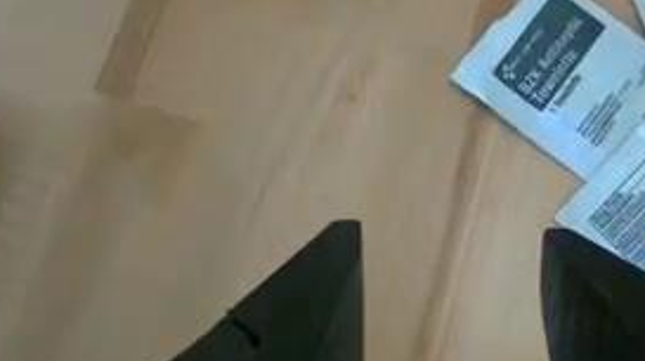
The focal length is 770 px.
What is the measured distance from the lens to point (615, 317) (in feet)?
0.255

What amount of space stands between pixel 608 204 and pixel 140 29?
6.18 inches

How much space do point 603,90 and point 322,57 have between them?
0.090 metres

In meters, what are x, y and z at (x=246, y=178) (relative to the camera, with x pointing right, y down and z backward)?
(-0.023, -0.001, -0.238)

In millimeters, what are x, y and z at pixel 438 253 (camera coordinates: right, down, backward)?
(35, 22, -231)

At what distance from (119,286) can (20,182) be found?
1.75 inches

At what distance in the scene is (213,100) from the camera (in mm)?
242

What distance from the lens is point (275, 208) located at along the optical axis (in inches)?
9.28

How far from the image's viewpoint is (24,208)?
0.783 feet

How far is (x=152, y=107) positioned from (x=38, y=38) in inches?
1.71

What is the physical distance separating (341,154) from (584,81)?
0.264ft

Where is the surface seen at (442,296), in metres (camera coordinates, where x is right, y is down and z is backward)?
(0.036, 0.034, -0.229)

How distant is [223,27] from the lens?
0.247 metres

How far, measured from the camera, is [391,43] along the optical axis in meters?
0.244

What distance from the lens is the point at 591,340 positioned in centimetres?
8.5

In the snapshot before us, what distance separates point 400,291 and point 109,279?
86 mm

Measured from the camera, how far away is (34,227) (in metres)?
0.238

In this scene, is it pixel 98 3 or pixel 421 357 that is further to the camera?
pixel 98 3

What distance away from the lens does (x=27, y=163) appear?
24.1 centimetres
